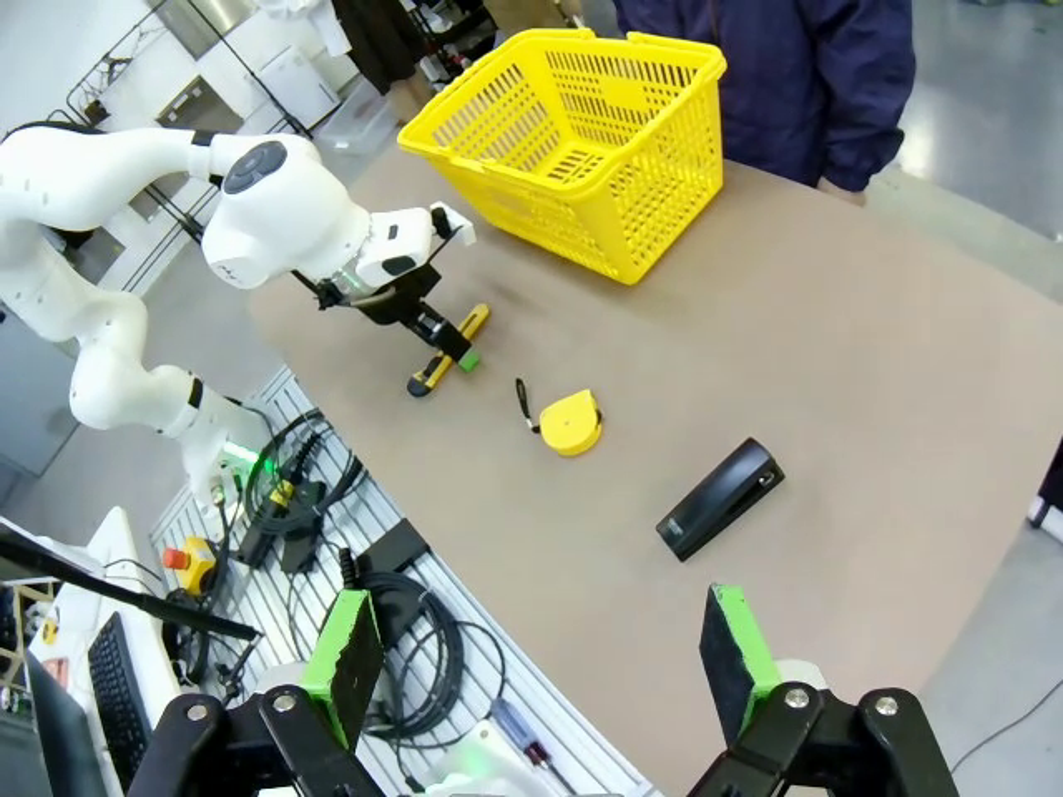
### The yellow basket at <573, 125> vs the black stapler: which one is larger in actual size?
the yellow basket

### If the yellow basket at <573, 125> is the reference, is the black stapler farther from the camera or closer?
closer

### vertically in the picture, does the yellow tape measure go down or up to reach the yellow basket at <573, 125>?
up

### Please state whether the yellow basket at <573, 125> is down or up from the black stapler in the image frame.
up

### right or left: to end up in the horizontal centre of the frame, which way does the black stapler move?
left

